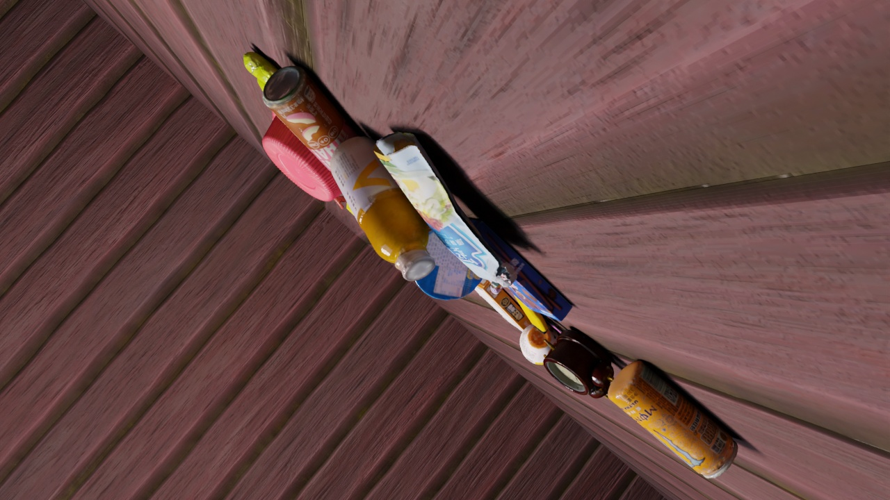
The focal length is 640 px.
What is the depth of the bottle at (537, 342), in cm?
100.6
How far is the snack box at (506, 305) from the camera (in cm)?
109.4
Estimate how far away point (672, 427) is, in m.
0.706
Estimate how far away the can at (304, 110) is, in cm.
75.3
